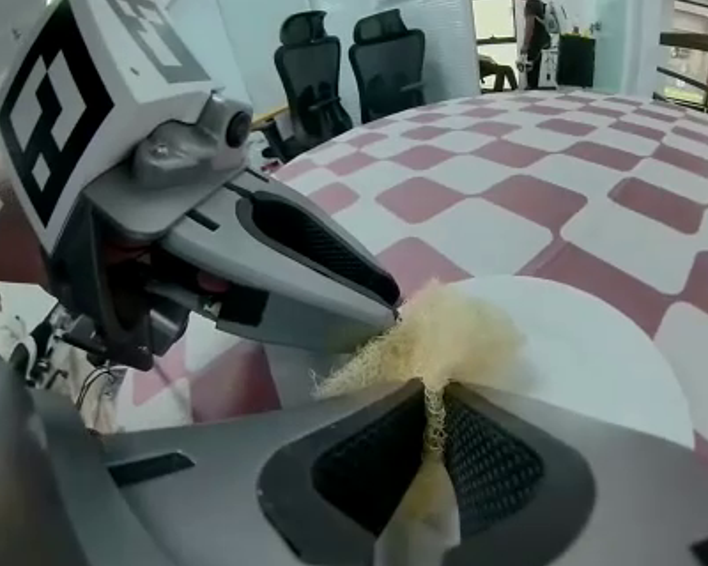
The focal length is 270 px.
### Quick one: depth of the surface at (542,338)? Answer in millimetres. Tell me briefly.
The distance from the camera to the surface at (542,338) is 109 mm.

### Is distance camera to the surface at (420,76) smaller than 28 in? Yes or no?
no

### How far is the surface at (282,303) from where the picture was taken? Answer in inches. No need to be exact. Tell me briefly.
The surface at (282,303) lies at roughly 4 in from the camera.

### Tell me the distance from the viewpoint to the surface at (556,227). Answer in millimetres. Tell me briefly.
The estimated depth of the surface at (556,227) from the camera is 155 mm.

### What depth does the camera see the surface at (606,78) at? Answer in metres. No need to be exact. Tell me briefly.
Measured from the camera, the surface at (606,78) is 0.95 m away.

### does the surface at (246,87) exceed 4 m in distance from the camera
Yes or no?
no

